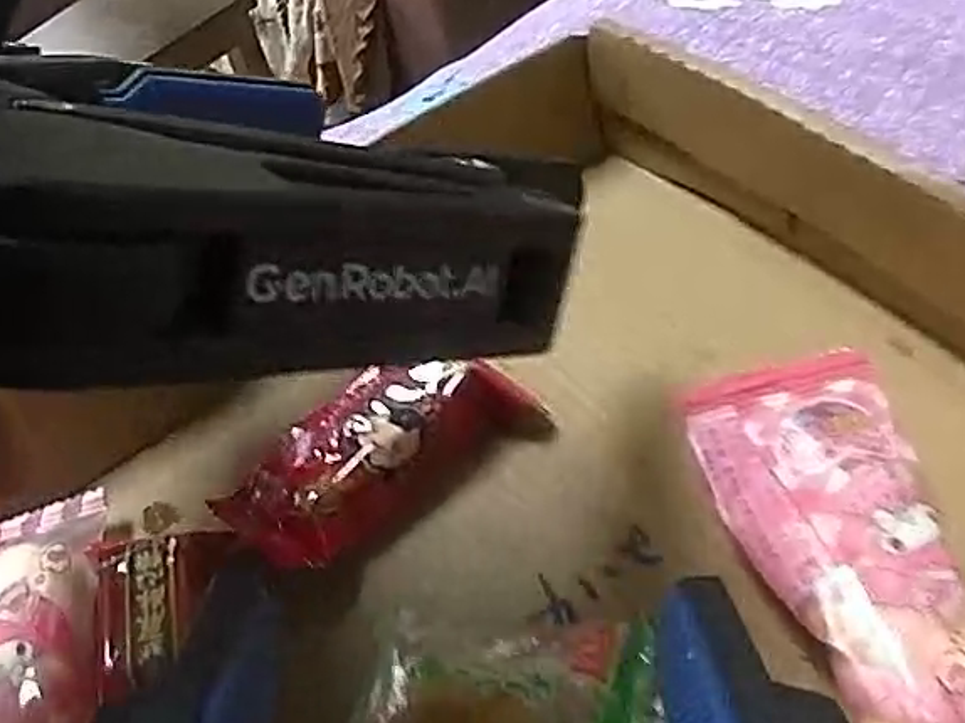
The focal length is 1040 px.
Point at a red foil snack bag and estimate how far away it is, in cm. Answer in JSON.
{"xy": [369, 463], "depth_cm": 20.0}
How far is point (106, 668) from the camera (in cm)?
17.7
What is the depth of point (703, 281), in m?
0.236
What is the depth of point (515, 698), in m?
0.158
